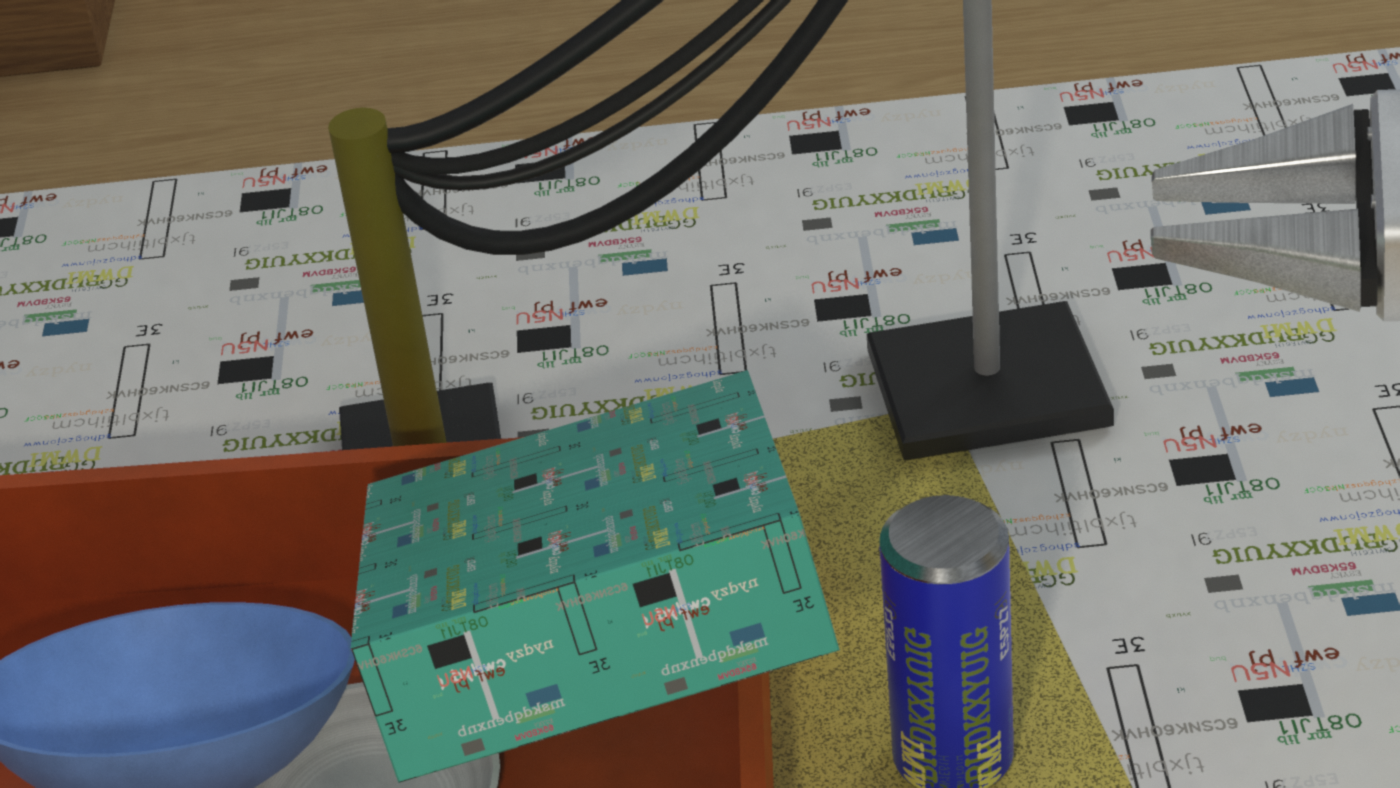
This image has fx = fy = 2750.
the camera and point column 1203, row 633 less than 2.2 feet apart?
no
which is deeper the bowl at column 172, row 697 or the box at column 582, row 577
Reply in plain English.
The bowl lies farther out.
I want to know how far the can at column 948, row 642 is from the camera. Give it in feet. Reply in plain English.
I'd estimate 3.7 feet.
